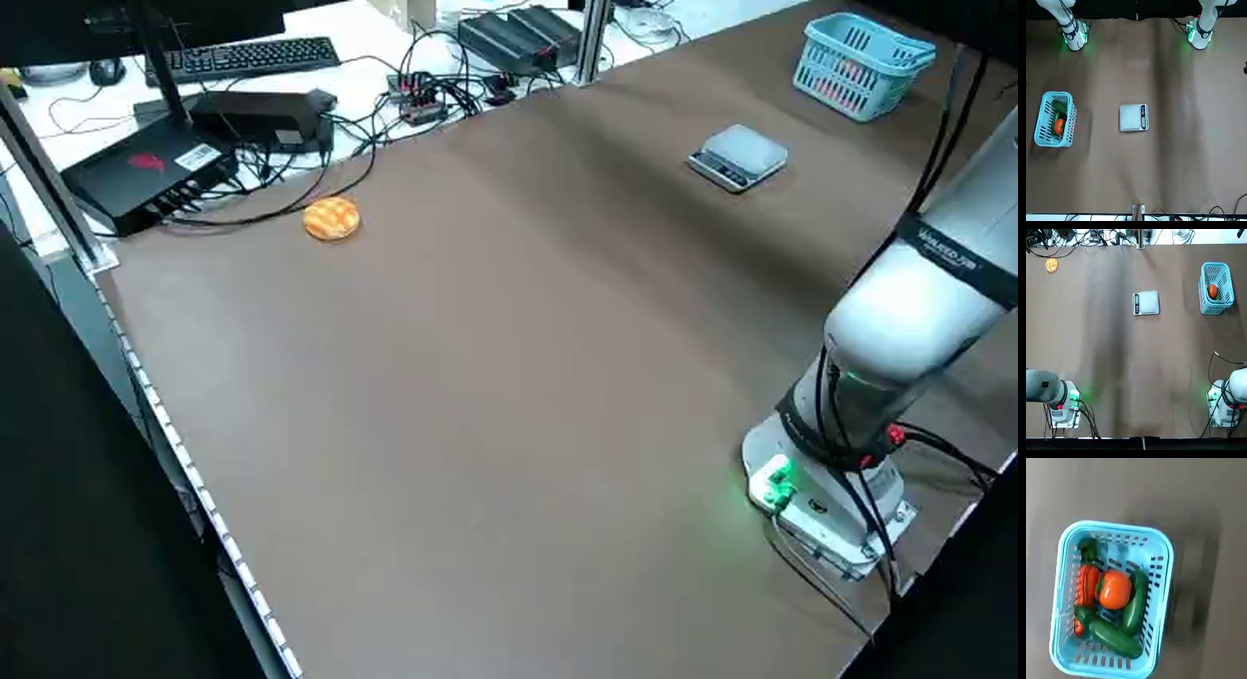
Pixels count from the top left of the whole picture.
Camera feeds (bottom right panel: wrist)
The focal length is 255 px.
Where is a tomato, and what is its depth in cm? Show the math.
Location: (1114, 589)
Endpoints: (1106, 606), (1122, 573)
Apparent span = sqrt((1122 - 1106)**2 + (606 - 573)**2) = 37 px
Physical span ~ 7.9 cm
Depth = focal length * physical span / apparent span = 255 * 7.9 / 37 = 54.4 cm
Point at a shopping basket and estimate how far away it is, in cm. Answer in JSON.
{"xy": [1157, 565], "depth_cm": 49.4}
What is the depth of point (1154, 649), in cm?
45.6
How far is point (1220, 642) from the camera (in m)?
0.61
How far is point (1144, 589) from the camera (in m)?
0.56
